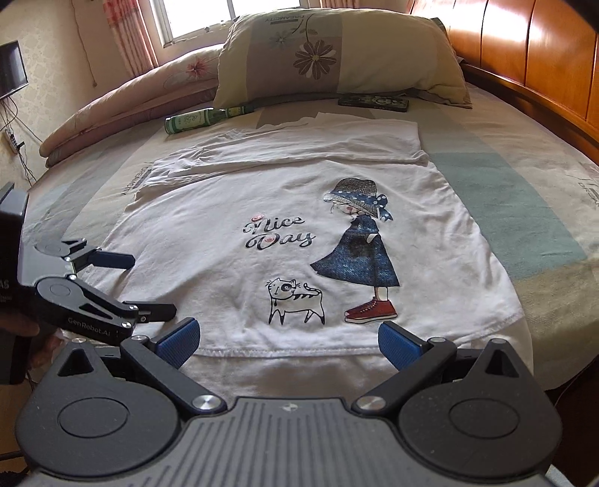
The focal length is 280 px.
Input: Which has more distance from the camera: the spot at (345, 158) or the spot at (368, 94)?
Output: The spot at (368, 94) sits farther back.
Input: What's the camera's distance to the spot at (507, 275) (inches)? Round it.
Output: Maybe 7 inches.
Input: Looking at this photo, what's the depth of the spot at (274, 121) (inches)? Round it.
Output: The depth is 21 inches.
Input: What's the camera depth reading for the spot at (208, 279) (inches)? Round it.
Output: Close to 10 inches.
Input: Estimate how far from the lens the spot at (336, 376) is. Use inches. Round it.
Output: The camera is 7 inches from the spot at (336, 376).
